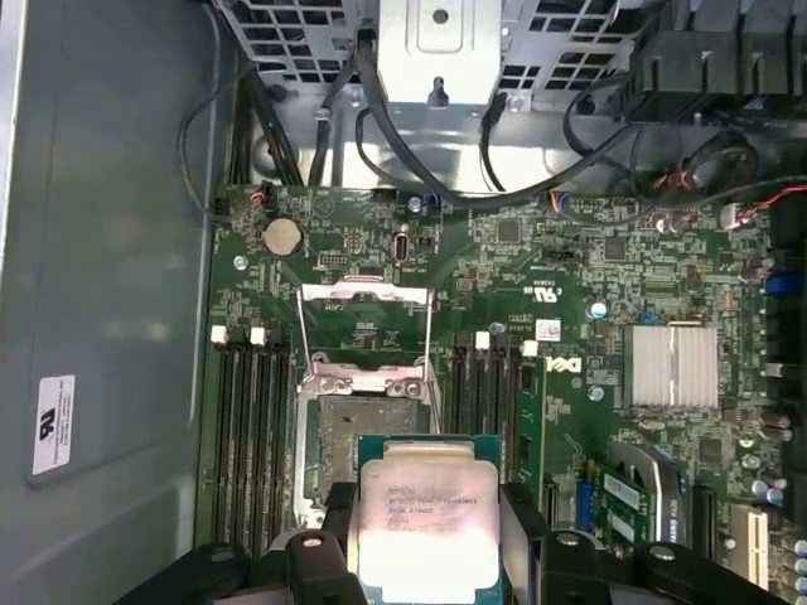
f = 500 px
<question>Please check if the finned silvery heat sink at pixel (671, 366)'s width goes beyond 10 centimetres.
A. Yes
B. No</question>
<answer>B</answer>
